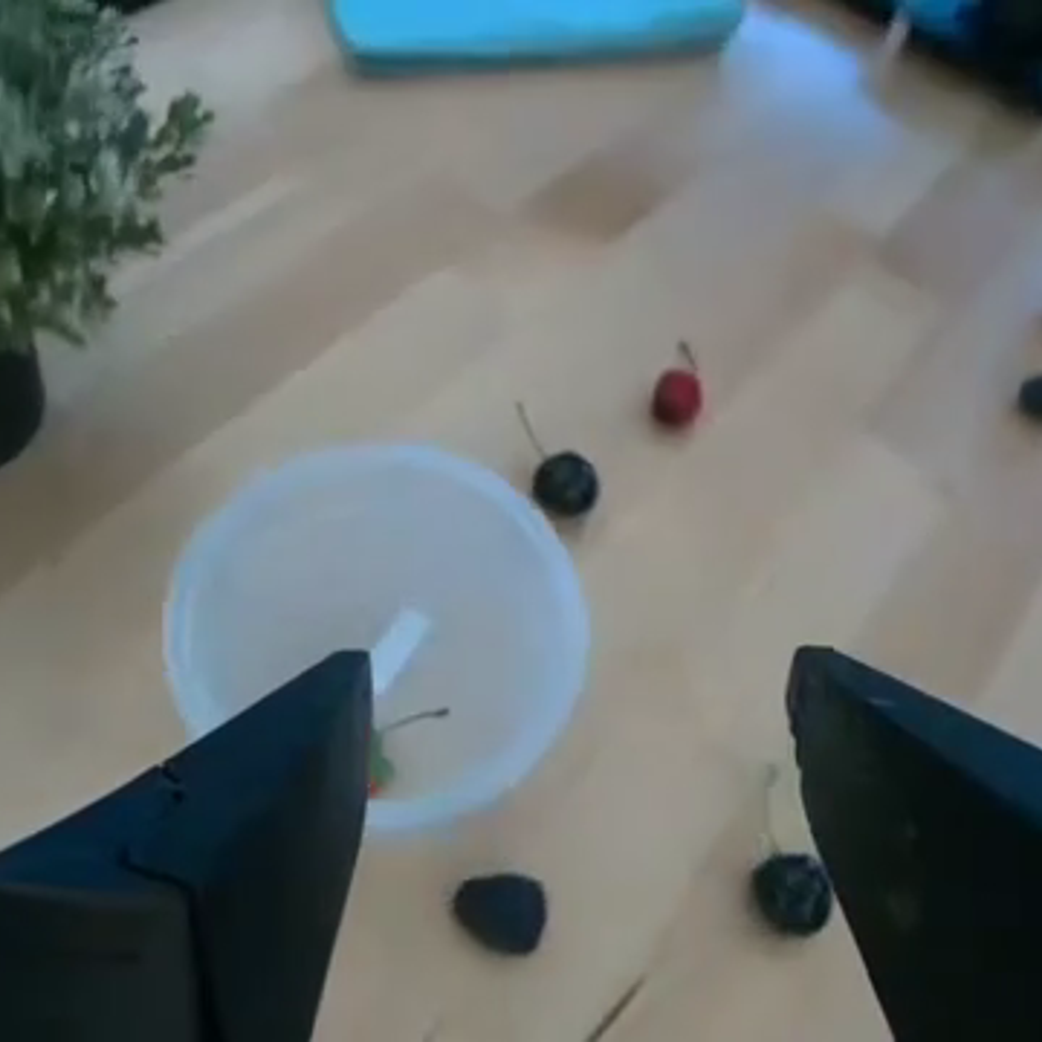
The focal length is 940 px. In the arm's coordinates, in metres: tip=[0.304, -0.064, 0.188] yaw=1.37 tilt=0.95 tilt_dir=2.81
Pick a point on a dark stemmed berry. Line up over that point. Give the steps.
Dark stemmed berry: pixel (568, 484)
Spot straight below the gripper: (388, 969)
Error right in the picture ≈ 0.056 m
Error up in the picture ≈ 0.165 m
Picture right, in the arm's axes = (cos(yaw), sin(yaw)) = (cos(1.37), sin(1.37)) = (0.199, 0.980)
Picture up, in the arm's axes = (-sin(yaw), cos(yaw)) = (-0.980, 0.199)
Move = error right · picture right + error up · picture up = 0.056 · (0.199, 0.980) + 0.165 · (-0.980, 0.199) = (-0.151, 0.088) m
Goal = tip + move = (0.304, -0.064) + (-0.151, 0.088) = (0.153, 0.024) m
Length of the move = √((-0.151)² + 0.088²) = 0.175 m
Lined up before moving (within 0.02 m)? 0.175 ≥ 0.02, so no
